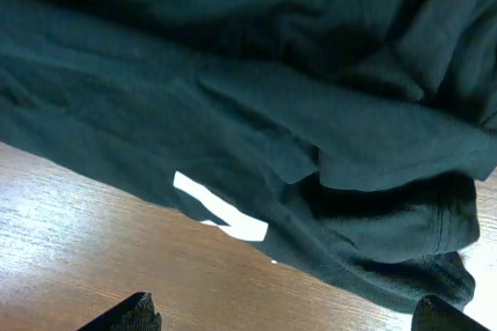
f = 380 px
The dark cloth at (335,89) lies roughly 14.0 cm from the fingertips.
